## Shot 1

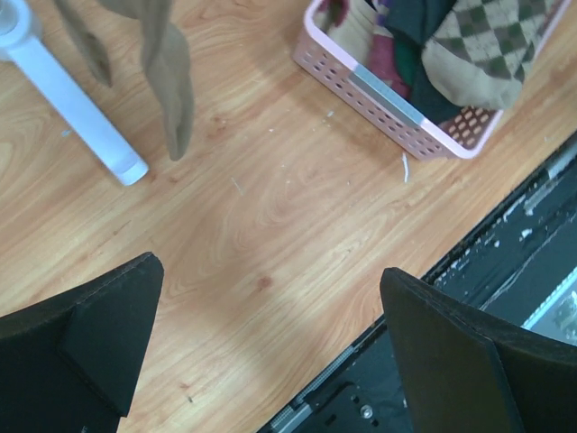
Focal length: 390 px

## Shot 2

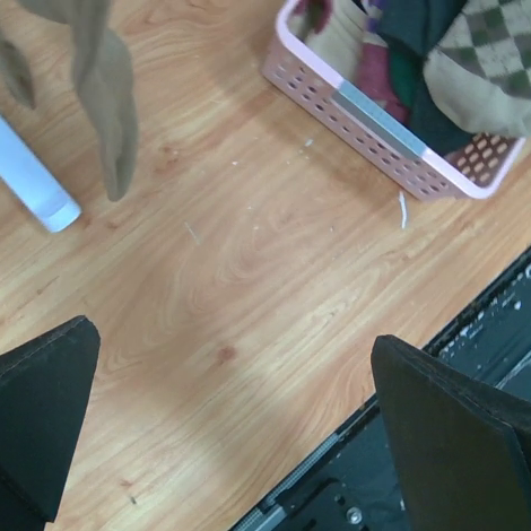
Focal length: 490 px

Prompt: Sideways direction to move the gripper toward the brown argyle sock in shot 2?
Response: right

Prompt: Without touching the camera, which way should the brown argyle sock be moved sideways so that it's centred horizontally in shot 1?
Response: left

